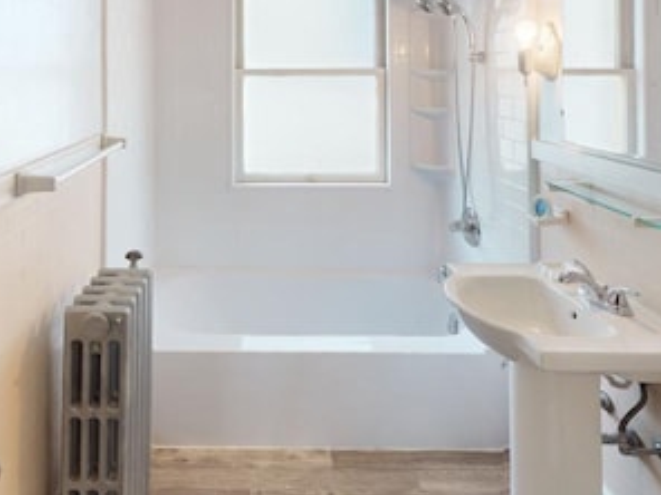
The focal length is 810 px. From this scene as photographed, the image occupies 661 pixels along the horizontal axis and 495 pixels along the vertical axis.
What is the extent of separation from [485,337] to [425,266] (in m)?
2.18

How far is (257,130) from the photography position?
4240 mm

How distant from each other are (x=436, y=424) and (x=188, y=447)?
90 centimetres

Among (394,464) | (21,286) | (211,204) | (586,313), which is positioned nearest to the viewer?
(21,286)

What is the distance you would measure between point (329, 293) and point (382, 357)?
1.21 meters

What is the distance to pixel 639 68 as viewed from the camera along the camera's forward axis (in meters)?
2.10

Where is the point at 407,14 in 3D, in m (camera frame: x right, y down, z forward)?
(0.39, -1.18, 4.09)

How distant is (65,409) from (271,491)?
3.01 feet

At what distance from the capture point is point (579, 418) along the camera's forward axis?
218cm

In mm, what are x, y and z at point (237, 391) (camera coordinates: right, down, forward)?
(-340, 517, 2957)

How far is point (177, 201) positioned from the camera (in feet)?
13.6

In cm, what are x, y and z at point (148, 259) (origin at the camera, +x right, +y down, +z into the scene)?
(-89, 6, 392)

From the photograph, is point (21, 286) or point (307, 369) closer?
point (21, 286)

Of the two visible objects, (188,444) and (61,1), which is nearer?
(61,1)

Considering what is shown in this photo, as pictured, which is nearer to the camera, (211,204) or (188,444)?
(188,444)

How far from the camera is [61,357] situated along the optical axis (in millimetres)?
2222

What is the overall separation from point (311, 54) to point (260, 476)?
2.27m

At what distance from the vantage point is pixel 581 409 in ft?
7.13

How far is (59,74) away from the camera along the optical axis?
2108 mm

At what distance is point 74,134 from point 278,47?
6.77 ft

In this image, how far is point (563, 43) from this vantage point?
258 cm

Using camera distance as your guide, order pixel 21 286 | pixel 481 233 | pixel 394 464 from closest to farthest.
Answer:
pixel 21 286
pixel 394 464
pixel 481 233

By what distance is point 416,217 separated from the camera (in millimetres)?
4249
